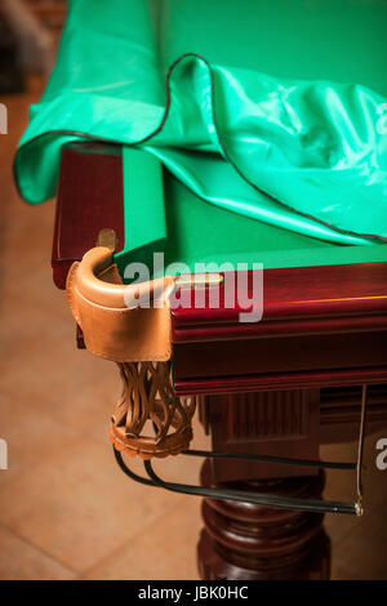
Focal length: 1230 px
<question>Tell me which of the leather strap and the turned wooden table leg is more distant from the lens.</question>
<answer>The turned wooden table leg, by depth.</answer>
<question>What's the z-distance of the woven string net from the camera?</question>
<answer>Its depth is about 1.55 meters.</answer>
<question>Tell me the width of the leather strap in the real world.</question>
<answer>Just about 0.13 meters.</answer>
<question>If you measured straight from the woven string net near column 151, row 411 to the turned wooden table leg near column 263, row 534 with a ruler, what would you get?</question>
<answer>About 0.32 meters, straight-line.</answer>
